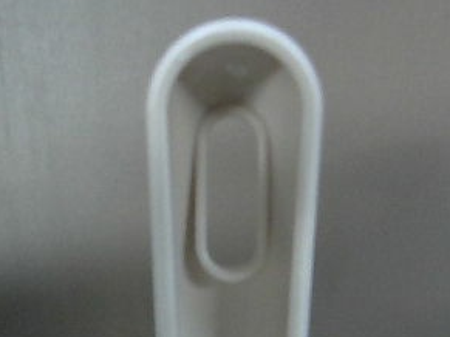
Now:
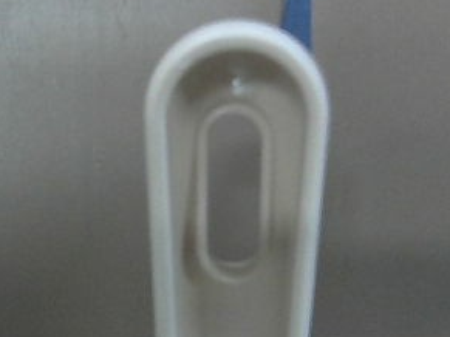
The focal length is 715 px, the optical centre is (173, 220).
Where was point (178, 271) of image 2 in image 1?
moved
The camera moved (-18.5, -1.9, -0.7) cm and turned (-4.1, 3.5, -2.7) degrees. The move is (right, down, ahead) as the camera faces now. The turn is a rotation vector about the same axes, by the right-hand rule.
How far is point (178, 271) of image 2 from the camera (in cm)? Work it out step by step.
Same point in image 1: it moved, so can't triangulate
Depth by eye ≈ 14.5 cm
